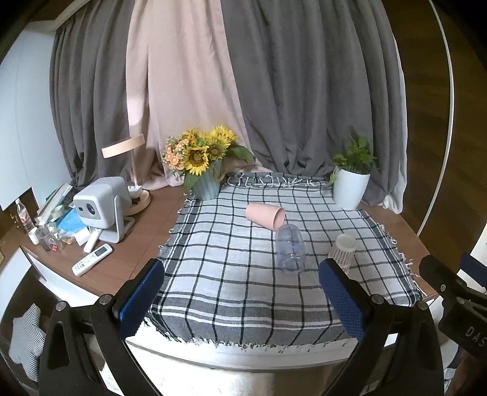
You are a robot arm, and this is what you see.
If the camera image were flipped horizontally, on which side of the pink cup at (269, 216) would the white potted plant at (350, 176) appear, left or right?

left

Does the remote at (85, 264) come before or after the image centre in a right-to-left scan?

after

With x increasing rightward in the image, would sorting the list [the pink cup, the white potted plant] by descending x leave it unchanged?

no

